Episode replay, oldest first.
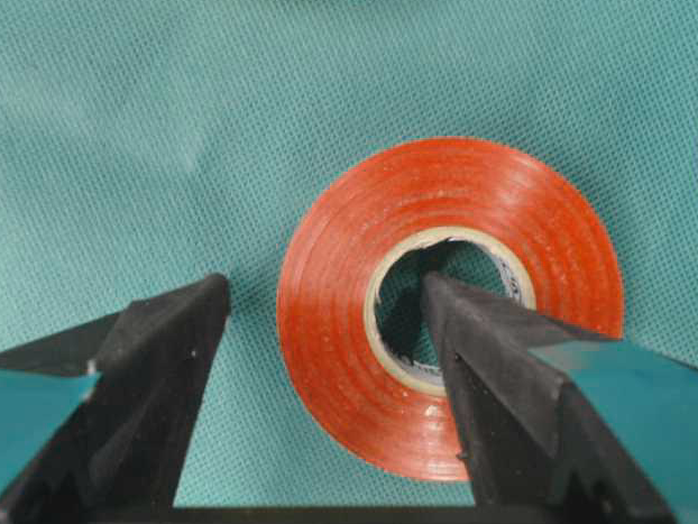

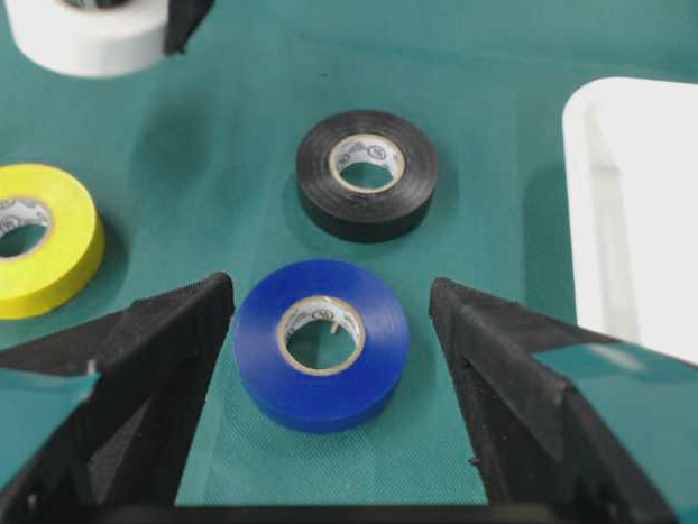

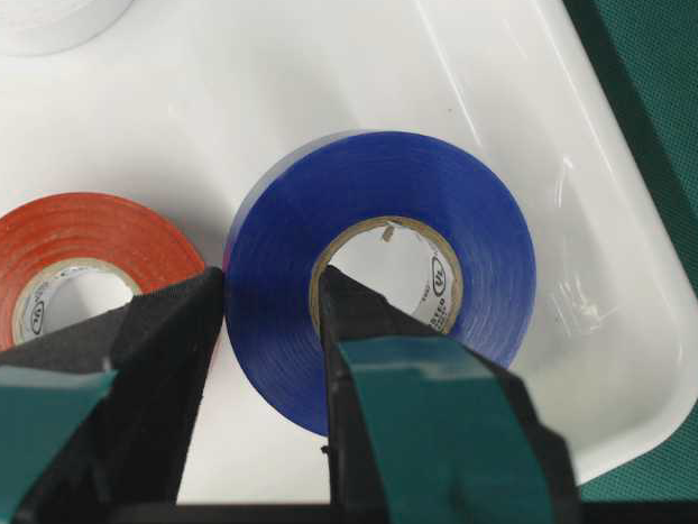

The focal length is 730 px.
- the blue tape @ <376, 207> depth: 0.156 m.
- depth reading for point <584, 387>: 0.089 m.
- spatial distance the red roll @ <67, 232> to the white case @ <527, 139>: 0.145 m.
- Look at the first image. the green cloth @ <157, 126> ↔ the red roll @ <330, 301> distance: 0.059 m.
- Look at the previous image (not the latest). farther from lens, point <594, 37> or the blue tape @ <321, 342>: Point <594, 37>.
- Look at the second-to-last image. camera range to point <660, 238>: 0.358 m.
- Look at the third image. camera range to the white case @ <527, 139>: 0.239 m.
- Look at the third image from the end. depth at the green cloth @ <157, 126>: 0.169 m.
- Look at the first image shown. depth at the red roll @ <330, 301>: 0.155 m.
